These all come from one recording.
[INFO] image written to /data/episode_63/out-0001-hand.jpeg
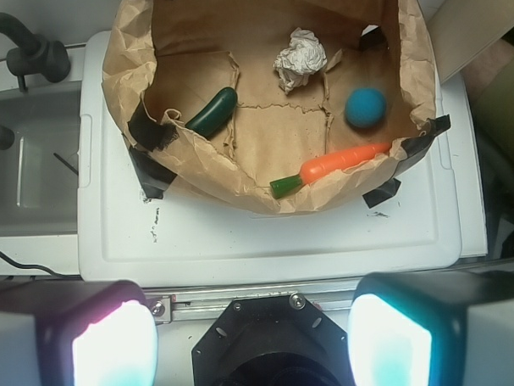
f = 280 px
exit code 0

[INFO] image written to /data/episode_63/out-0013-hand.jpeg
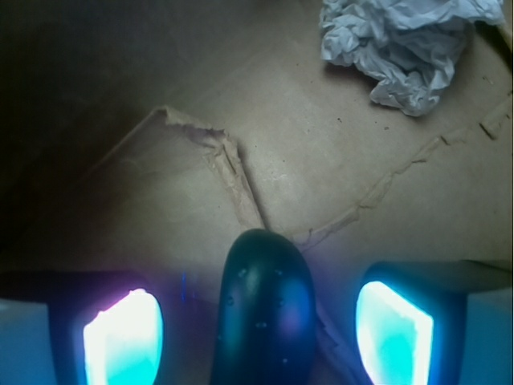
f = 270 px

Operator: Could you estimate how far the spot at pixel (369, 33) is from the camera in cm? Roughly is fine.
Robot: Depth: 6 centimetres.
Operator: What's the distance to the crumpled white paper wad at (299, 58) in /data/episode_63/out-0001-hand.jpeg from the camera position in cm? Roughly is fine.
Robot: I'd estimate 27 centimetres.
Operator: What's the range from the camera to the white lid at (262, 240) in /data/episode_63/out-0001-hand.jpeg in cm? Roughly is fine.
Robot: The white lid at (262, 240) in /data/episode_63/out-0001-hand.jpeg sits about 29 centimetres away.
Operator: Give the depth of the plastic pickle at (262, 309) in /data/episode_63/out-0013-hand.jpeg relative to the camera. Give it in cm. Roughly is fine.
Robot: The plastic pickle at (262, 309) in /data/episode_63/out-0013-hand.jpeg sits about 5 centimetres away.
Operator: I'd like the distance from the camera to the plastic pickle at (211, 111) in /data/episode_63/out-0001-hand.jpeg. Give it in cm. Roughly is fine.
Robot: The camera is 27 centimetres from the plastic pickle at (211, 111) in /data/episode_63/out-0001-hand.jpeg.
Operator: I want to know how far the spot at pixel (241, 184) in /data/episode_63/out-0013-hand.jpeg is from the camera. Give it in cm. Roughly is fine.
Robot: Somewhere near 8 centimetres.
